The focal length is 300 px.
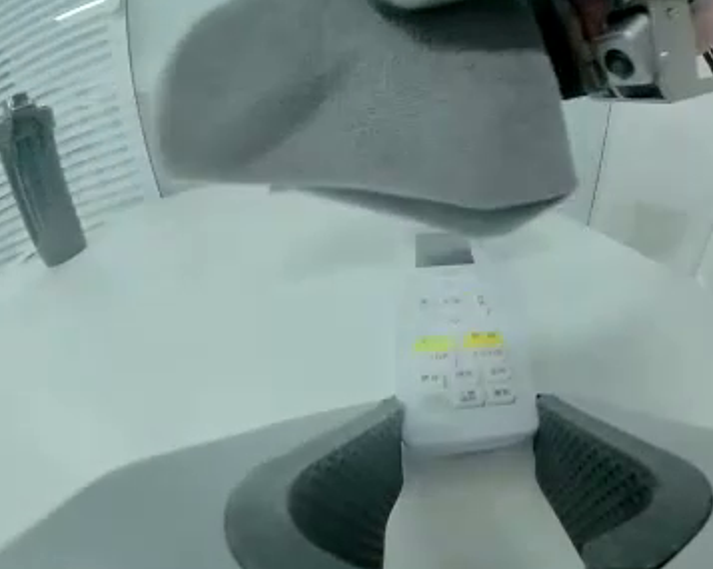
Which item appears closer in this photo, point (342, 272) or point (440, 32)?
point (440, 32)

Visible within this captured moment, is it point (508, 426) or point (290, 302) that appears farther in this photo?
point (290, 302)

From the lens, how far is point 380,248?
0.799 feet

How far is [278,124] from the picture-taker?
0.390 ft

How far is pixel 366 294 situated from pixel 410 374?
0.314ft

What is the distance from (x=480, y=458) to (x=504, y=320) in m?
0.05

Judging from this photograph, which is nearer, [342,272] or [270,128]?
[270,128]

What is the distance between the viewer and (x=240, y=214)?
0.36m

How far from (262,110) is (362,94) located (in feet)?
0.14

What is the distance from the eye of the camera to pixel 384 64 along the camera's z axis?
0.336 feet

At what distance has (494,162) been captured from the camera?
0.347 feet

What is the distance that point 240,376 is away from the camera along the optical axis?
155 millimetres

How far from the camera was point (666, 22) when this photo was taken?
0.203ft

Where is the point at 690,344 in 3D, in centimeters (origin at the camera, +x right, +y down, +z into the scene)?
(17.2, 3.8, 9.5)

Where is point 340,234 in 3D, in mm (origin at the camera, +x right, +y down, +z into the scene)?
(-15, -44, 274)

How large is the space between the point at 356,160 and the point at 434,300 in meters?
0.07

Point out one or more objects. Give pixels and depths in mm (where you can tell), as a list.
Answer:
- cloth (358,112): 111 mm
- remote (460,364): 99 mm
- dark bottle (34,180)

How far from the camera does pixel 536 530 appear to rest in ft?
0.23
